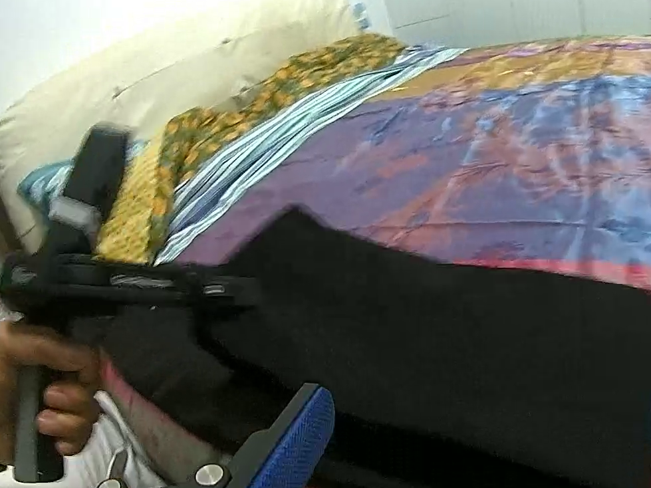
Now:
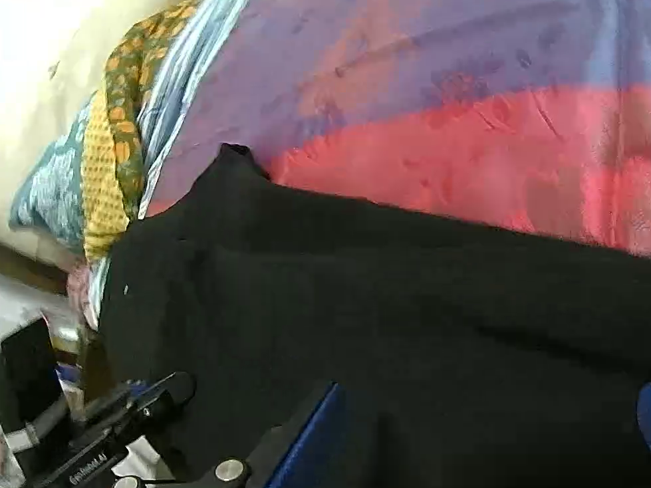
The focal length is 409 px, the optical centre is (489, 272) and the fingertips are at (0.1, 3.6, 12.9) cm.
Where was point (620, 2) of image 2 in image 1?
[586, 226]
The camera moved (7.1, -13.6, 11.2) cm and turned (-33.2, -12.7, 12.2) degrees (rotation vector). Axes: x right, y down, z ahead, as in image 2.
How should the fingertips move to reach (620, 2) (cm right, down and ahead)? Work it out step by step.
Same point in image 1: (586, 226)
Lens distortion: too large to triangulate
Depth by eye ≈ 14.6 cm
Right of the camera ≈ 5.8 cm
Down from the camera ≈ -12.0 cm
Offset = (right, down, depth) − fingertips = (5.8, -12.0, 14.6) − (0.1, 3.6, 12.9) = (5.7, -15.6, 1.7) cm
Between the fingers? no
